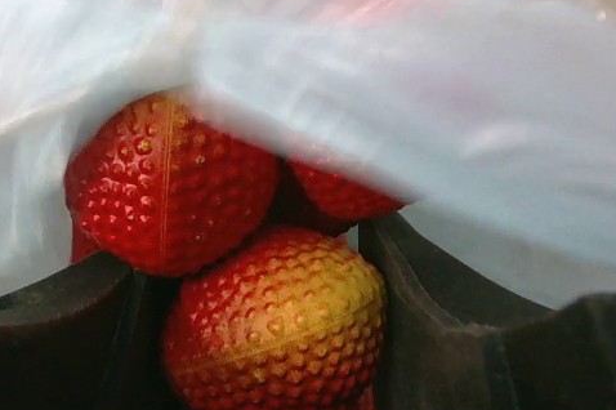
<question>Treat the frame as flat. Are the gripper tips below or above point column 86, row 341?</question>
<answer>The gripper tips appear above point column 86, row 341 in the frame.</answer>
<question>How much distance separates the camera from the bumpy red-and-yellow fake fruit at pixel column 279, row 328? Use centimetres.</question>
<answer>That's 8.8 centimetres.</answer>
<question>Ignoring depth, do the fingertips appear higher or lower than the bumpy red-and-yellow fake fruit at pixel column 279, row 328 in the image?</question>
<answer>In the image, the fingertips appear higher than the bumpy red-and-yellow fake fruit at pixel column 279, row 328.</answer>
